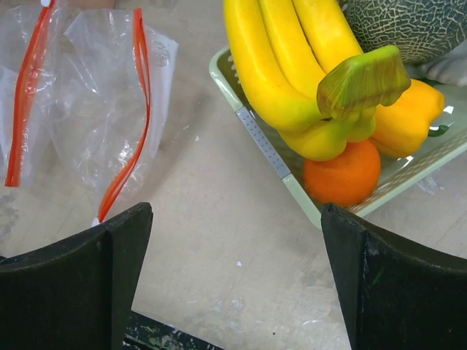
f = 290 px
<question>how far forward along the tool axis is the bag at (x=107, y=123) relative to the finger tips
Report lengths in inches.</question>
<answer>8.9 inches along the approach axis.</answer>
<question>How far in the gripper's pointing direction does the yellow pepper at (x=404, y=122) lie beyond the fingertips? Report lengths in inches.</question>
<answer>About 4.8 inches.</answer>
<question>Is the bag at (x=107, y=123) further left than the gripper is? True or false?</question>
<answer>True</answer>
<question>Tell me the sideways distance I'd have to cover to line up with the yellow pepper at (x=404, y=122). Report lengths in inches.</question>
<answer>It comes to 6.1 inches right.</answer>
